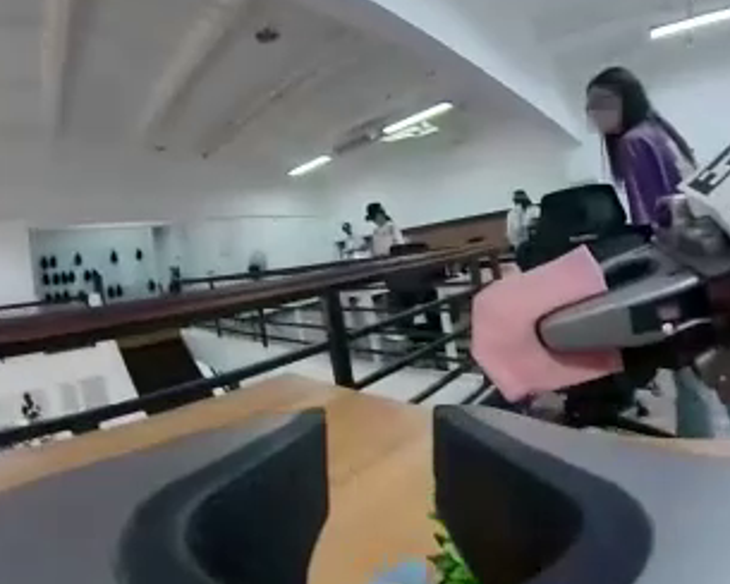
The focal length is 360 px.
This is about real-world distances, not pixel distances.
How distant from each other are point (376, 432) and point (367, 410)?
0.288ft

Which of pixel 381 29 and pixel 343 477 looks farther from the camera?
pixel 381 29

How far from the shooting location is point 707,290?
164 millimetres

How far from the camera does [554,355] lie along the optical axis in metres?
0.215

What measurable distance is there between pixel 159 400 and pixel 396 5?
6.091 feet

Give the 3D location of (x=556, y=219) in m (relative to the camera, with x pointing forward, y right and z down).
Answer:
(1.234, 0.721, -0.260)

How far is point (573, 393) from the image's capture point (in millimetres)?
1368

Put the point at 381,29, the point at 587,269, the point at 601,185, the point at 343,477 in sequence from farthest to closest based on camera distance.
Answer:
1. the point at 381,29
2. the point at 601,185
3. the point at 343,477
4. the point at 587,269

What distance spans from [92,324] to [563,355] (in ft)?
2.839

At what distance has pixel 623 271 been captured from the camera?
229mm

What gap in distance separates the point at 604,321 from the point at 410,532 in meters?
0.291

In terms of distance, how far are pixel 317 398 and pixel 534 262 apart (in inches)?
39.49

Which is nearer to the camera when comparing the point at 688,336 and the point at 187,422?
the point at 688,336

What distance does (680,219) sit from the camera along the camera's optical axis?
189 millimetres

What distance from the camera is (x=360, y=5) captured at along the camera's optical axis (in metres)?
1.299

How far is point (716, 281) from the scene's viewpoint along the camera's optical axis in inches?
6.18

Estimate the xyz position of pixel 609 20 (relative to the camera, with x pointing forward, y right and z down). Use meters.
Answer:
(3.028, 2.943, -3.158)

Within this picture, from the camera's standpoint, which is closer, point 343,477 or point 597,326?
point 597,326

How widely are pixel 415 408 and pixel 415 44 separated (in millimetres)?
1876

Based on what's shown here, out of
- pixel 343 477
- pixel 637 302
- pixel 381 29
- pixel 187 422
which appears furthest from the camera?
pixel 381 29

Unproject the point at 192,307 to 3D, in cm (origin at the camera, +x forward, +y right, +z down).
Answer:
(85.8, -42.5, 4.6)

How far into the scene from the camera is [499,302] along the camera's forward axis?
0.759 ft

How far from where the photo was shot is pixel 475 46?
6.575 ft
